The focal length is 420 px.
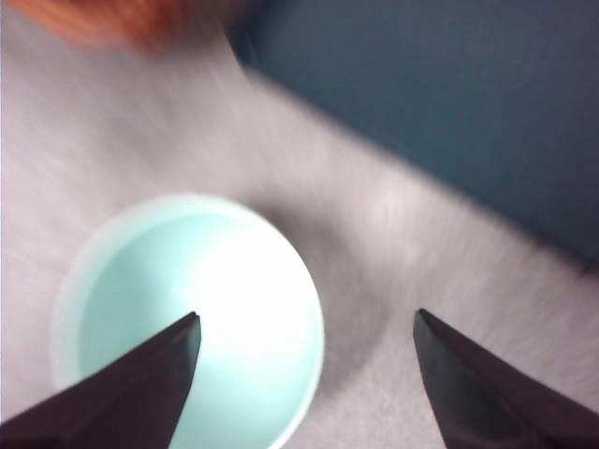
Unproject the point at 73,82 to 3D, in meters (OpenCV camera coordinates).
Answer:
(-0.156, -0.094, 0.284)

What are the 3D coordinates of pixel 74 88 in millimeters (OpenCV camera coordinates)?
(-155, -90, 284)

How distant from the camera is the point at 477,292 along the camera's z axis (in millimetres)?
222

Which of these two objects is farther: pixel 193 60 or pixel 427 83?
pixel 193 60

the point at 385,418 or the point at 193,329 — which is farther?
the point at 385,418

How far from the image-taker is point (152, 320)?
9.37 inches

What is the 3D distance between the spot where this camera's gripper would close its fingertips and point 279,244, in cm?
10.1

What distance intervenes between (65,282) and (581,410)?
0.270m

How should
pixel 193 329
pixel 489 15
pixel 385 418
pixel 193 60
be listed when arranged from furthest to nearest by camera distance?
pixel 193 60
pixel 489 15
pixel 385 418
pixel 193 329

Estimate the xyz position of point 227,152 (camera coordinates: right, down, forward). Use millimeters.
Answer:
(-49, -44, 259)

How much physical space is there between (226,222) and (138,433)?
13.6cm

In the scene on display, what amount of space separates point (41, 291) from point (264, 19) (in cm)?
21.8

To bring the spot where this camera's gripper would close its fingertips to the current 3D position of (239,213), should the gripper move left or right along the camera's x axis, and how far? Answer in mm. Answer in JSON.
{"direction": "left", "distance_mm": 34}

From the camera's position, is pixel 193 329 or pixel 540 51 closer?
pixel 193 329

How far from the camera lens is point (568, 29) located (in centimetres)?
23.4

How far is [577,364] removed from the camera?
0.209 metres

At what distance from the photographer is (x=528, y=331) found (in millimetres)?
215

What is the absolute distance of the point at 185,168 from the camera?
26.2cm

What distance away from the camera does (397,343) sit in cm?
22.3

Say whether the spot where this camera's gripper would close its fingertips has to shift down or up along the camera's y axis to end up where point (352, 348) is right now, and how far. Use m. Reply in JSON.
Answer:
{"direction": "down", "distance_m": 0.038}

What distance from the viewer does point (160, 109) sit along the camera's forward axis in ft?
0.889

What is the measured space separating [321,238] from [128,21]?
6.31 inches

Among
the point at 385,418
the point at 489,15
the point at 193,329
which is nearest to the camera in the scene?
the point at 193,329

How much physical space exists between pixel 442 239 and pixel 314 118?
0.103 metres

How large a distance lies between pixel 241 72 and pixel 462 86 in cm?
13.3

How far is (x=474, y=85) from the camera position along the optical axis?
0.238 m

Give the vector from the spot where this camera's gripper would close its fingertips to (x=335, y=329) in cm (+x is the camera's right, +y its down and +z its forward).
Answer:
(1.5, 2.8, 10.7)
